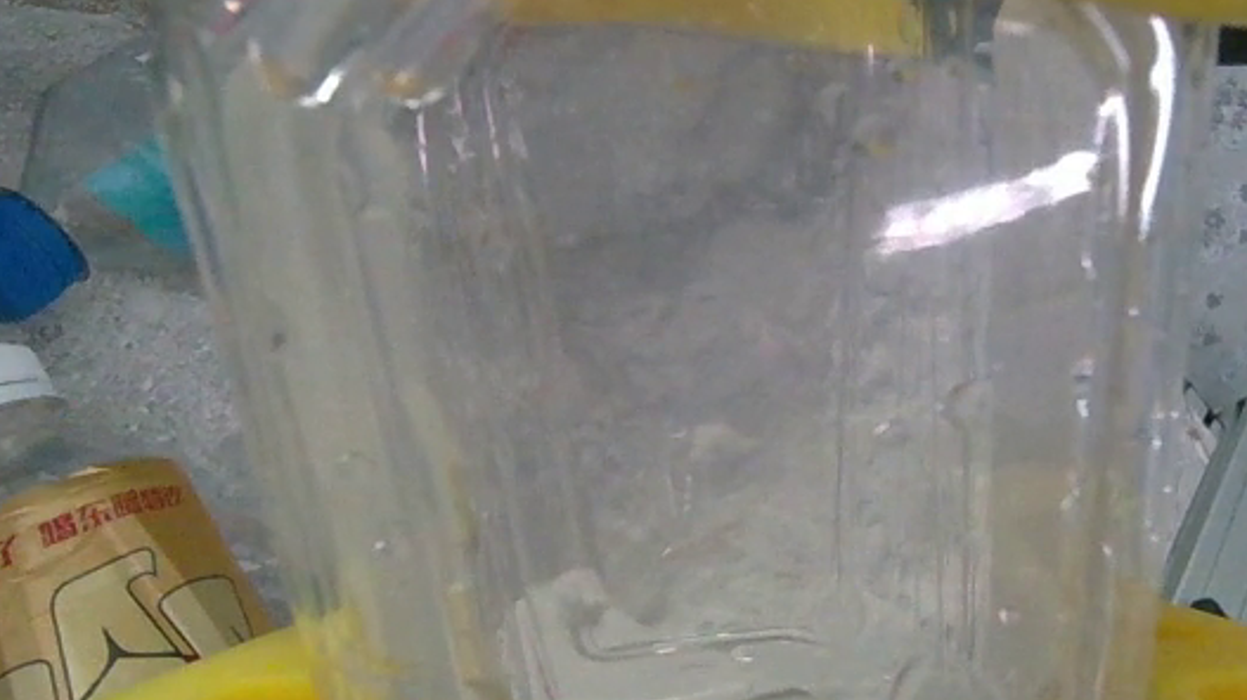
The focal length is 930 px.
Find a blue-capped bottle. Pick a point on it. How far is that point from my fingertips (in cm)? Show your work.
Where the fingertips would meet: pixel (765, 636), depth ≈ 9.3 cm
Blue-capped bottle: pixel (95, 166), depth ≈ 26.5 cm
Ahead = object depth − fingertip depth = 26.5 − 9.3 = 17.2 cm
Right of the fingertips ≈ -19.1 cm
Down from the fingertips ≈ -7.0 cm
Total distance = √(ahead² + right² + down²) = √(17.2² + (-19.1)² + (-7.0)²) = 26.6 cm
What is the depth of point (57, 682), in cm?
19.0
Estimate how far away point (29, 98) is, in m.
0.296
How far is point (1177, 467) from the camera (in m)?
0.559
